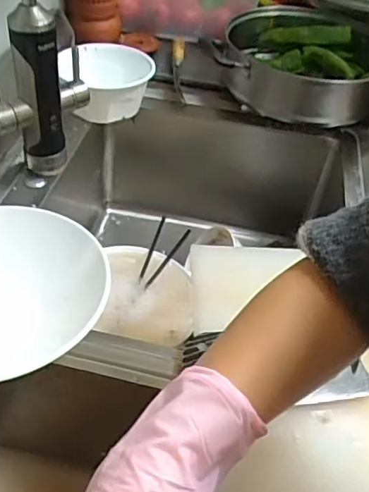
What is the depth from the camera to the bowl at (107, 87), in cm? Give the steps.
Opposite edges: (58, 71), (155, 71)
True span parallel to the image plane ≈ 16.3 cm
Span in the image = 155 - 58 = 97 px
Focal length ≈ 540 px
Distance from the camera = focal length · true span / span in the image = 540 · 16.3 / 97 = 90.7 cm
